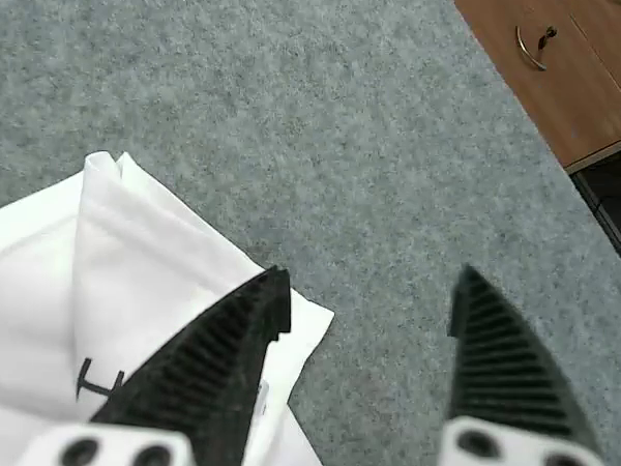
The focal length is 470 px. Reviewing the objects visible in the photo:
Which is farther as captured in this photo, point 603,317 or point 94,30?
point 603,317

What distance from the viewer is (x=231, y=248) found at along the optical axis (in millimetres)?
222

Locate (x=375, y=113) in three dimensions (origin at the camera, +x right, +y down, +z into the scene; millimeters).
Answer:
(39, -72, 282)

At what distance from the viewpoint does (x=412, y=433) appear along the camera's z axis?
23.5cm

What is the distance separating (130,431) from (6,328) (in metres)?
0.132

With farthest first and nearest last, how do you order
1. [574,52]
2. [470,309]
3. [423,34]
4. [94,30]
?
[574,52], [423,34], [94,30], [470,309]

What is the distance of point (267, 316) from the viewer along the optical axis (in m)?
0.118

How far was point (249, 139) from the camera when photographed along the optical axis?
0.251 meters

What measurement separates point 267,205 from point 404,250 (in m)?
0.080

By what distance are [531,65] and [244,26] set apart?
37.44 inches

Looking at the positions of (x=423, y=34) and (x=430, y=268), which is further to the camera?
(x=423, y=34)

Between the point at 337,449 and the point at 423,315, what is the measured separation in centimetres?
8.2

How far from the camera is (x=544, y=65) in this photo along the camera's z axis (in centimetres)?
101.4

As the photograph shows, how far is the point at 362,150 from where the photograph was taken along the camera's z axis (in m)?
0.272

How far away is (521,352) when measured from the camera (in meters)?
0.094

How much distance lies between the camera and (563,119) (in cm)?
103.1

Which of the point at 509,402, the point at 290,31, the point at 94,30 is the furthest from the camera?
the point at 290,31

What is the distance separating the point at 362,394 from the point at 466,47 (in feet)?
0.781

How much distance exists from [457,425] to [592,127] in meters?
1.113

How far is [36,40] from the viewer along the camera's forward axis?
9.03 inches

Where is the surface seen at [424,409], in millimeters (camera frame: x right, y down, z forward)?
(58, 89, 241)

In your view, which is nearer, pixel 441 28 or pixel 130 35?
pixel 130 35

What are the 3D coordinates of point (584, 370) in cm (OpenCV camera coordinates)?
(16.0, 8.0, 28.0)
